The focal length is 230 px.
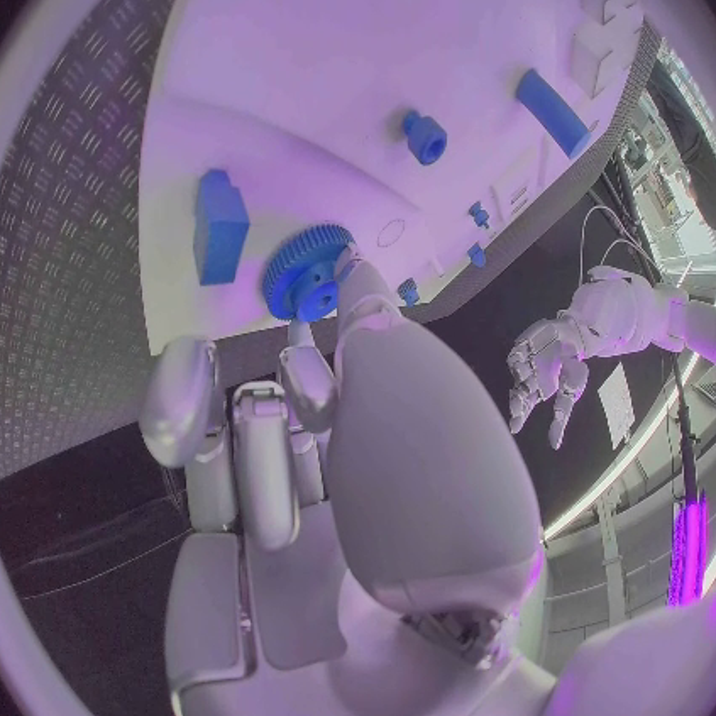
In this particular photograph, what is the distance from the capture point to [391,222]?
0.464 ft

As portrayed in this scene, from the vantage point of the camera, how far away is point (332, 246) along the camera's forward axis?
0.110 metres

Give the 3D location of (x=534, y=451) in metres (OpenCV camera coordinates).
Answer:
(0.817, 0.346, 0.835)

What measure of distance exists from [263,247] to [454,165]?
0.377 ft

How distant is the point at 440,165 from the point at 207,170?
11.0 centimetres

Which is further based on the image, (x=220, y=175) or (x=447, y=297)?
(x=447, y=297)

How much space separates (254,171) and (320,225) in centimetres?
4.6

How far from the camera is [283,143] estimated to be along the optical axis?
6.4 cm

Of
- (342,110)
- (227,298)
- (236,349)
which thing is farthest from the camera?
(236,349)

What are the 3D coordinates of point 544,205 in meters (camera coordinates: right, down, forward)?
(0.334, -0.223, 0.294)

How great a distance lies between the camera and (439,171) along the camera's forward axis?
108mm

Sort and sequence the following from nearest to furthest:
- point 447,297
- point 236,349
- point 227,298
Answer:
point 227,298, point 236,349, point 447,297

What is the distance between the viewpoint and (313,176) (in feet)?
0.275

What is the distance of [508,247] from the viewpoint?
0.408 metres

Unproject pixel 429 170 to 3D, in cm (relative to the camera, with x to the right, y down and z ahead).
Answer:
(3.7, -8.0, 10.1)

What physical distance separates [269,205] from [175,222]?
1.52 inches

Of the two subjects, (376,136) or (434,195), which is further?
(434,195)

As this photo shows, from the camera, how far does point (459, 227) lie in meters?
0.203

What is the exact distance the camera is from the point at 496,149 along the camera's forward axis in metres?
0.117

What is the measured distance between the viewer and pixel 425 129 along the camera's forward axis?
0.201 feet

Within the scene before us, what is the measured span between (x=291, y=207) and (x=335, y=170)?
0.92 inches

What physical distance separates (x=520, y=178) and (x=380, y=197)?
0.521 feet
